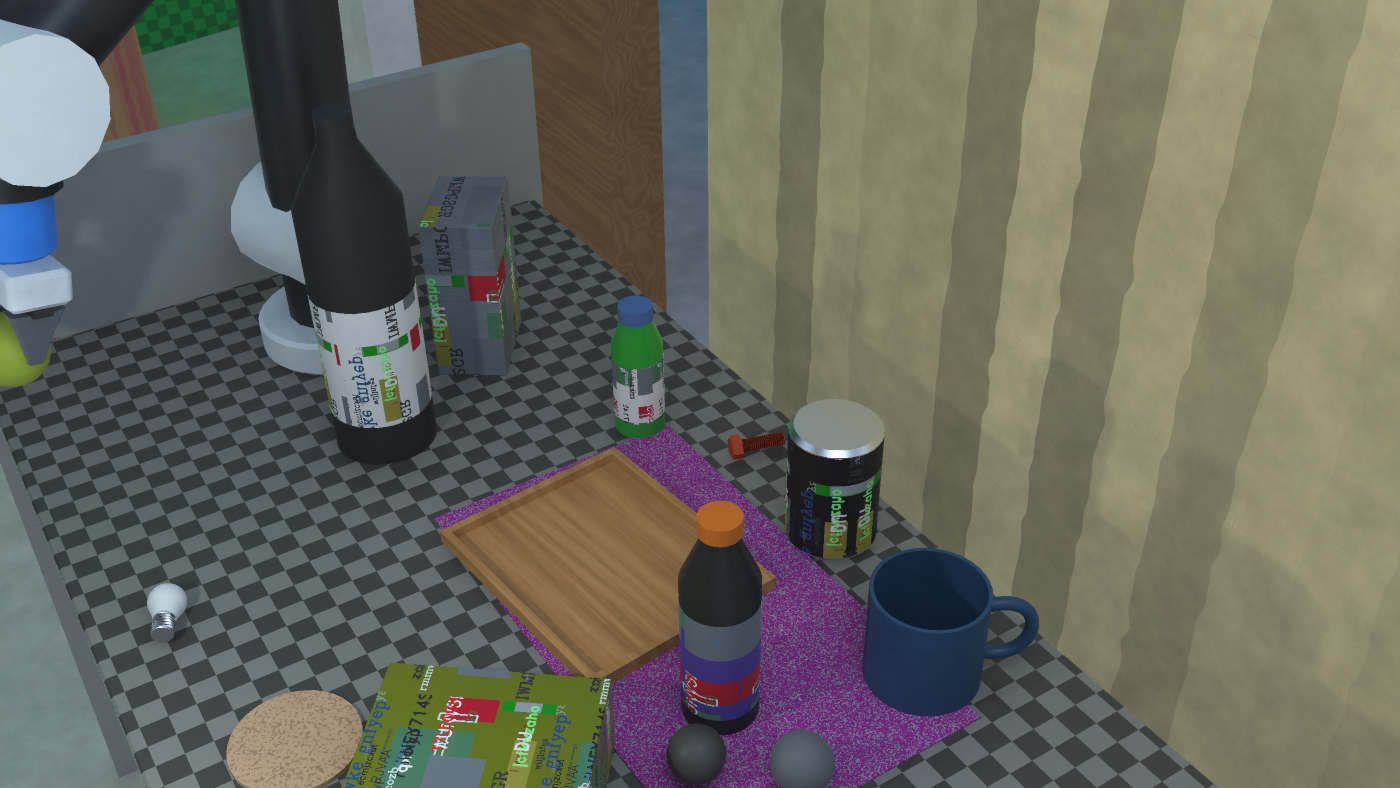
**Question:** Taking depth into account, what's the distance between point (30, 553) and point (672, 597)? Use mm.
**Answer:** Best guess: 1339mm.

**Question:** Tell me the distance from the viewpoint to the can located at (833, 478). Use mm.
**Answer:** It's about 1079mm away.

**Question:** Which object, the bottle located at (363, 296) or the ball located at (802, 760), has more distance to the camera?
**Answer:** The bottle, by depth.

**Question:** Tell me the distance from the camera to point (435, 659). Use mm.
**Answer:** 1052mm or so.

